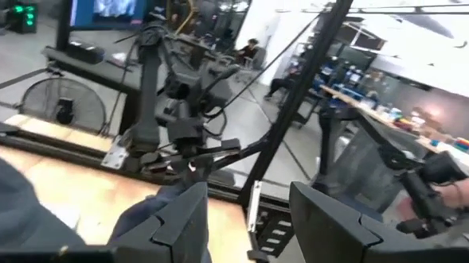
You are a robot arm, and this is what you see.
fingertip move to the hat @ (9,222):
Left by 9.0 inches, then down by 4.2 inches, then forward by 4.8 inches
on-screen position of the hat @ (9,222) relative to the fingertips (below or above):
Below
